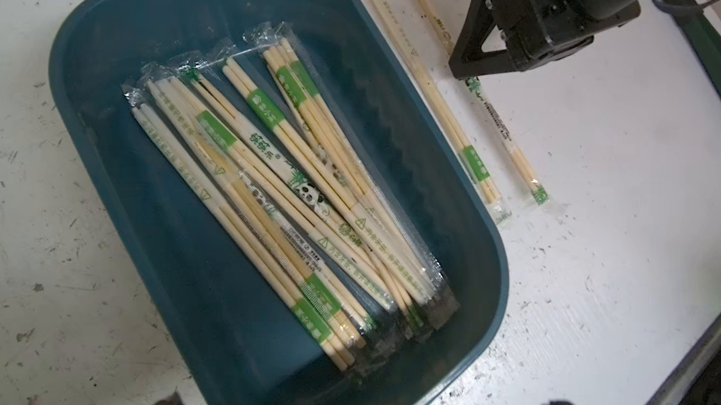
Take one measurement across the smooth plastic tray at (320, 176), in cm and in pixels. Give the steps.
Physical size ~ 16.5 cm
Endpoints: (140, 274), (431, 116)
Apparent size = sqrt((431 - 140)**2 + (274 - 116)**2) = 331 px
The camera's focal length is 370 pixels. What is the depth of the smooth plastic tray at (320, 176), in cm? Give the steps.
Depth = focal length * physical size / apparent size = 370 * 16.5 / 331 = 18.4 cm
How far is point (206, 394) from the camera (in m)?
0.153
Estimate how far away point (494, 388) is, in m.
0.254
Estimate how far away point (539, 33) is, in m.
0.194
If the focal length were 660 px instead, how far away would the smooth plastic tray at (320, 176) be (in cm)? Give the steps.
Depth = focal length * physical size / apparent size = 660 * 16.5 / 331 = 32.9 cm
